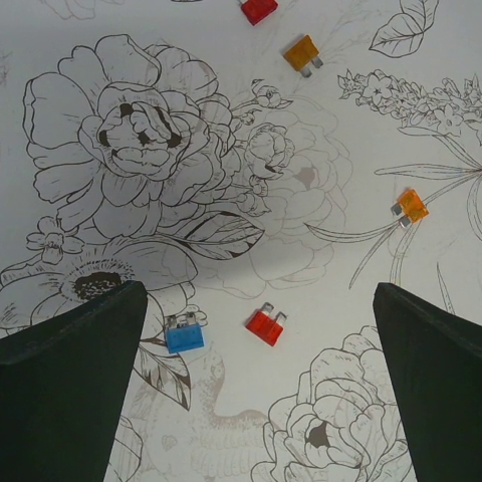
- the red fuse at (x=261, y=325) camera distance: 8.8 inches
- the small yellow fuse at (x=304, y=54) from gripper fingertips: 6.0 inches
- end effector lateral offset to the red fuse at (x=261, y=325): right 0.2 inches
